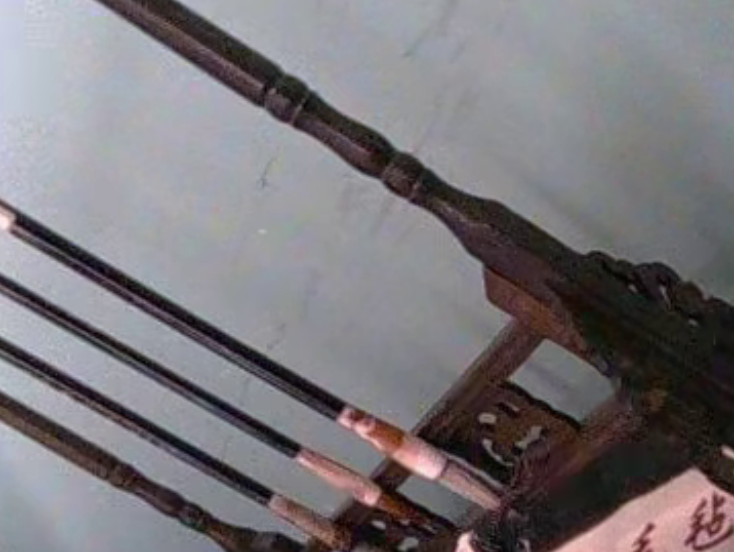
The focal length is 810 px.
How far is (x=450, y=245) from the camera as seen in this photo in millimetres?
406

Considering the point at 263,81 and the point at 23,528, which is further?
the point at 23,528

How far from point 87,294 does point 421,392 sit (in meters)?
0.219

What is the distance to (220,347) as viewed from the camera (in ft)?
1.001

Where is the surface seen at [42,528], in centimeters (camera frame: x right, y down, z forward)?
(-33.0, 25.8, 83.4)

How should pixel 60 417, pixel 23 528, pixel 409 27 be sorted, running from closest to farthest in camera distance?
pixel 409 27 < pixel 60 417 < pixel 23 528

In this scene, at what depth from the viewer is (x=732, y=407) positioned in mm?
242

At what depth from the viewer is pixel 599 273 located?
24.8 cm

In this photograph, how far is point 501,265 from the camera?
0.245m

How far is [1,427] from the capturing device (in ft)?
2.339

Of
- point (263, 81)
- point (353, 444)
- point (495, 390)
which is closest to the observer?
point (263, 81)

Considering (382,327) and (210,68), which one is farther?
(382,327)

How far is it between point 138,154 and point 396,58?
162mm

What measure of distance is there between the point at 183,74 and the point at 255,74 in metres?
0.169

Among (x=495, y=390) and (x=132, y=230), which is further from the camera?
(x=132, y=230)

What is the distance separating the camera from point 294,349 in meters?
0.500

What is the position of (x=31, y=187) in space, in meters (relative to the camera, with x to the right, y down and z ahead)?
(-0.189, -0.049, 0.483)

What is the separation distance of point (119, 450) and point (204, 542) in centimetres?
13.9

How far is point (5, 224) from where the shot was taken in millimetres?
300

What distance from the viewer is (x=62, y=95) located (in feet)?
1.413

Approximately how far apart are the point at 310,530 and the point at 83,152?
237 mm

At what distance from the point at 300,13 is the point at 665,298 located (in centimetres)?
19.3

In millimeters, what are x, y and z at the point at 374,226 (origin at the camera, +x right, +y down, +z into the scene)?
(4, -24, 416)
